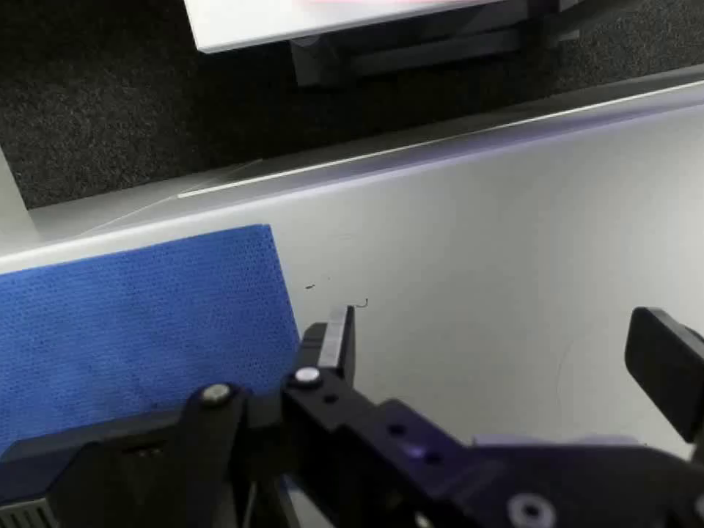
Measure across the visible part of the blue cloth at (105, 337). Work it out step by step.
Real span ~ 11.3 cm
Opposite edges: (85, 259), (126, 416)
Span in pixels = sqrt((126 - 85)**2 + (416 - 259)**2) = 162 px
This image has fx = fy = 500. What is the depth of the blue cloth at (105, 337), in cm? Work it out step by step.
Distance from the camera = focal length * real span / span in pixels = 500 * 11.3 / 162 = 34.9 cm
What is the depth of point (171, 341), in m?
0.33
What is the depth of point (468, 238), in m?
0.32
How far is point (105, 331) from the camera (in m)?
0.33
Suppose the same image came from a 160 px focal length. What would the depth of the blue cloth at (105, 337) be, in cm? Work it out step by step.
Distance from the camera = focal length * real span / span in pixels = 160 * 11.3 / 162 = 11.2 cm
